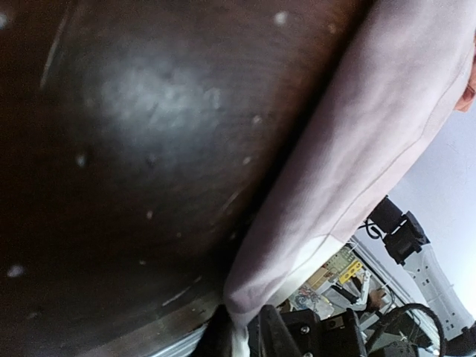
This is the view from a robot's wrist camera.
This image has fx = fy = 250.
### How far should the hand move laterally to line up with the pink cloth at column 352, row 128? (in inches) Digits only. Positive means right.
+0.9

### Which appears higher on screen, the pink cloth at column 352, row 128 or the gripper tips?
the pink cloth at column 352, row 128

